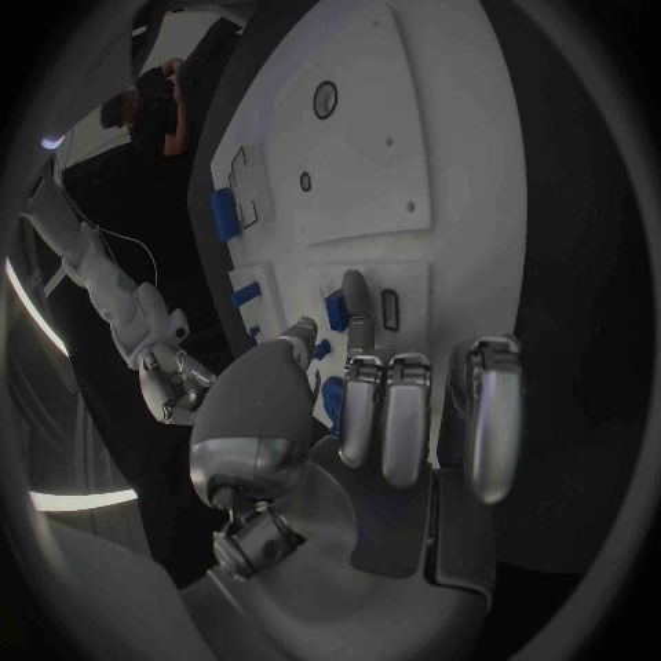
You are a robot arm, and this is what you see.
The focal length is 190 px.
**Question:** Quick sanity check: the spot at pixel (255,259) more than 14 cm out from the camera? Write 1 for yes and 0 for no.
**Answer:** 1

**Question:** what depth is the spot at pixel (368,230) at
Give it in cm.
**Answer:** About 11 cm.

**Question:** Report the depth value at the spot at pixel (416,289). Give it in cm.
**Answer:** About 10 cm.

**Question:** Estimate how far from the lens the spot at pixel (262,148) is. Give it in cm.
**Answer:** About 15 cm.

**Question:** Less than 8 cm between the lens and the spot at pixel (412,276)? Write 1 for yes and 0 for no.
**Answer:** 0

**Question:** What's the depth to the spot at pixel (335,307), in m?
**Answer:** About 0.13 m.

